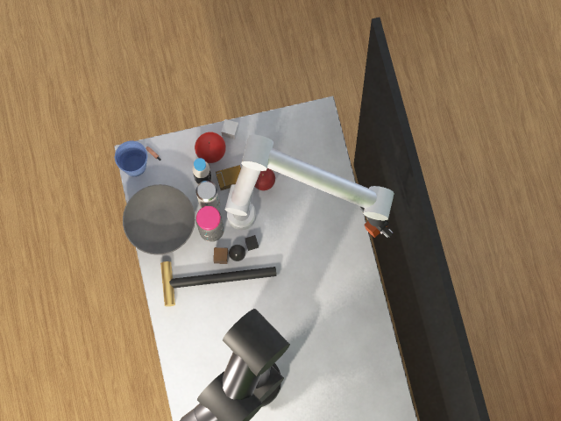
From where this photo was taken, how far away is the bottle at (201, 171) in centimetres?
From where the picture was taken, the bottle at (201, 171) is about 340 centimetres away.

Is the hammer at (206, 279) in front of the surface at (214, 388), as seen from the camera?
no

Estimate how far from the lens the ball at (237, 253) is. (Unit: centimetres)
The distance between the lens and the ball at (237, 253) is 342 centimetres.

What's the range from the camera to the can at (208, 195) in centimetres?
The can at (208, 195) sits 336 centimetres from the camera.

Given the surface at (205, 231) and the surface at (193, 114), return the one farther from the camera.
Between the surface at (205, 231) and the surface at (193, 114), the greater distance from the camera belongs to the surface at (193, 114).

Farther one, the surface at (164, 261) or the surface at (226, 116)?
Ranking the surface at (164, 261) and the surface at (226, 116) by depth, the farther comes out as the surface at (226, 116).

